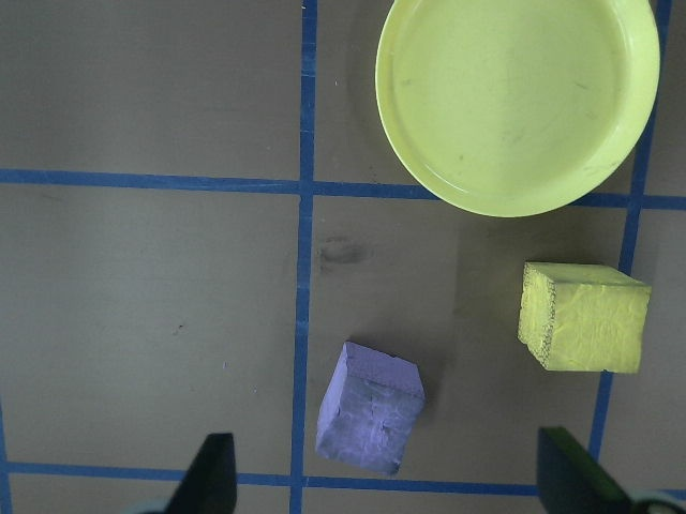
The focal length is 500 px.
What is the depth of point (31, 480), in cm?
40.9
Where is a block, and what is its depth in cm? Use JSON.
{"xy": [372, 402], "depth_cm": 32.9}
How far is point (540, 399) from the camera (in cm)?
39.1
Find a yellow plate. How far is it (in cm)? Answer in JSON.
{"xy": [516, 102], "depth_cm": 34.2}
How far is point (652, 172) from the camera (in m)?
0.354
